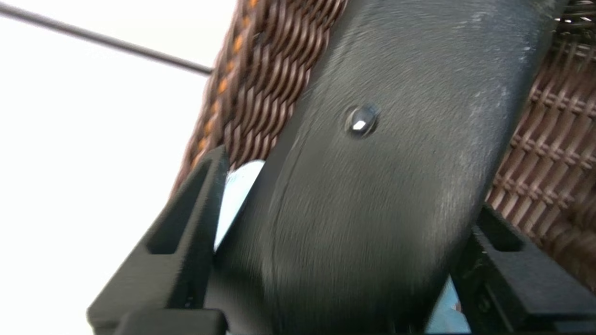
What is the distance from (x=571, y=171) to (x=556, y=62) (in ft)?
0.168

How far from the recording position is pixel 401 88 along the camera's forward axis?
0.079m

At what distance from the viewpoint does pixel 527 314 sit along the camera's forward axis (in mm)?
67

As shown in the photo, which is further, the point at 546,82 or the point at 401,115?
the point at 546,82

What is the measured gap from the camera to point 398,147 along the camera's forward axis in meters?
0.079

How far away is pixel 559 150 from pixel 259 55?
14.7 cm

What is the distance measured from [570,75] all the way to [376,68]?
0.123 metres

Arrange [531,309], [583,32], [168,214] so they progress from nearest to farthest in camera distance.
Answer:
1. [531,309]
2. [168,214]
3. [583,32]

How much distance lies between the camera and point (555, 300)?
7.0cm

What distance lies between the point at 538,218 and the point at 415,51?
0.397ft

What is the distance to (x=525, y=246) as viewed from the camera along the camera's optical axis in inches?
3.35

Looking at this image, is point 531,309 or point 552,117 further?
point 552,117

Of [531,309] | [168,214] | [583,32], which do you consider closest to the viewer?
[531,309]

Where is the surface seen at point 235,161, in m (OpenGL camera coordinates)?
(-0.033, 0.003, -0.163)

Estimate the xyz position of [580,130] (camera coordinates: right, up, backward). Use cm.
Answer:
(12.9, 1.7, -13.9)

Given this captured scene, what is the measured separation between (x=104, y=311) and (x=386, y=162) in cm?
7.2

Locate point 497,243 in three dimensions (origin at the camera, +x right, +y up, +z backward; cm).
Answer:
(5.9, -2.2, -9.0)

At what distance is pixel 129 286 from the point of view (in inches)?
2.71

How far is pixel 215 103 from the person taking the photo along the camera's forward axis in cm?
14.8

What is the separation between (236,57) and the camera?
14.0 cm

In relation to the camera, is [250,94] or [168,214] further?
[250,94]

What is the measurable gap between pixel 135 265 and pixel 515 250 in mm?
102

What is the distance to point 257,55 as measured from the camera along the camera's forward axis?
0.144 meters
